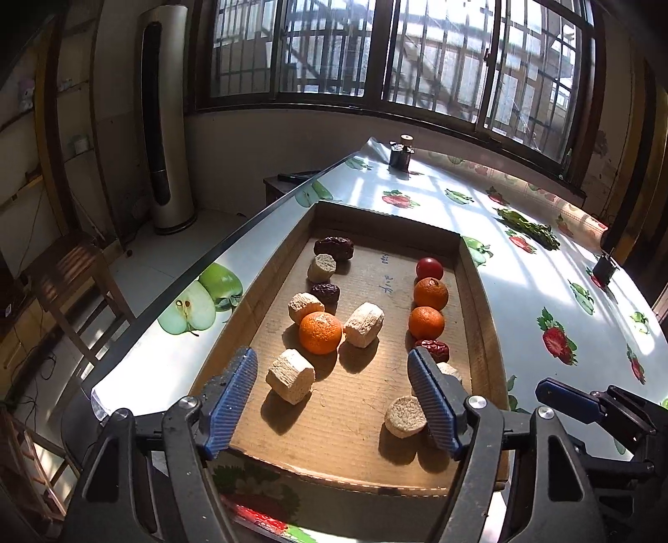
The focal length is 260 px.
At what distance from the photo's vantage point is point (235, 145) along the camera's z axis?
4.750 ft

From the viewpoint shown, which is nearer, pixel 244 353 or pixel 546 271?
pixel 244 353

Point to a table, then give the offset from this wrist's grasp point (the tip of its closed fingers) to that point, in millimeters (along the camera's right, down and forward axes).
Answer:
(543, 267), offset (381, -59, 218)

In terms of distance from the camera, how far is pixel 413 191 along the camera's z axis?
0.510 meters

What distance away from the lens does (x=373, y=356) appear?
201 mm

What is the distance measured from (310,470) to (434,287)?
0.188 m

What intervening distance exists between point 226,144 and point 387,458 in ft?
6.067

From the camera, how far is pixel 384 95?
116.1 cm

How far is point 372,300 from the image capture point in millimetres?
248

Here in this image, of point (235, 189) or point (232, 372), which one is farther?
point (235, 189)

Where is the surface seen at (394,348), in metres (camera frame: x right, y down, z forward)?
(0.052, 0.056, 0.208)

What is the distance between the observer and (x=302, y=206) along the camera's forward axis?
1.179 feet

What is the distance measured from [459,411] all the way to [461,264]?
0.843ft

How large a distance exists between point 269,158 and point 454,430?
1.671 meters

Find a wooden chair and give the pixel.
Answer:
(75, 272)

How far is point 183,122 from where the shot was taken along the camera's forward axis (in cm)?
130.6

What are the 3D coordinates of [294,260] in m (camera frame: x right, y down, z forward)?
(-0.043, -0.023, 0.283)

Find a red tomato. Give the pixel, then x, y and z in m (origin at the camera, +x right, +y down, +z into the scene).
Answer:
[429,268], at (0.104, -0.014, 0.263)

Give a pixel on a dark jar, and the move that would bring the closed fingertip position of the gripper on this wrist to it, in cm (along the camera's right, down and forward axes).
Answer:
[401,157], offset (18.4, -36.8, 48.6)

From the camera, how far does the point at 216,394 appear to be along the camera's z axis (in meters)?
0.085

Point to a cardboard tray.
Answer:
[480, 293]

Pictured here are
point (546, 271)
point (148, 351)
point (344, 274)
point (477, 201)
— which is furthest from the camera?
point (477, 201)
